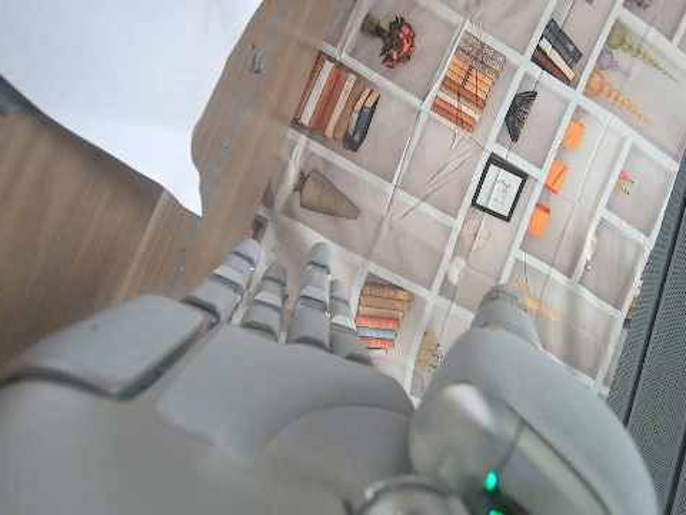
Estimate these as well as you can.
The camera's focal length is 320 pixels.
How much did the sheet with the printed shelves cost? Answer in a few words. Can't tell from the photo.
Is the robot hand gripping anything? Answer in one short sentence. No, the hand doesn't appear to be gripping anything.
how far between the paper @ (103, 79) and point (472, 25)
Answer in centimeters. No need to be exact. 75
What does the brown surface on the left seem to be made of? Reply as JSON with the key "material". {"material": "wood or wood-look laminate"}
